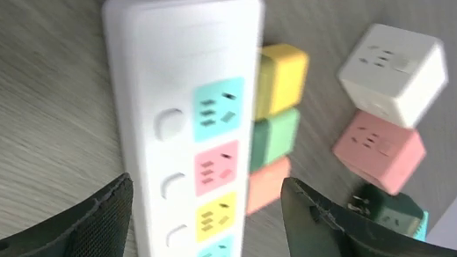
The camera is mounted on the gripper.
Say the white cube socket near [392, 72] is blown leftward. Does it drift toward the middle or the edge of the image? The middle
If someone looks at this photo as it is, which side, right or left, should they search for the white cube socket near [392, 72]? Right
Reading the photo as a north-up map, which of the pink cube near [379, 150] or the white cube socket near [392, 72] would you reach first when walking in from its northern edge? The white cube socket
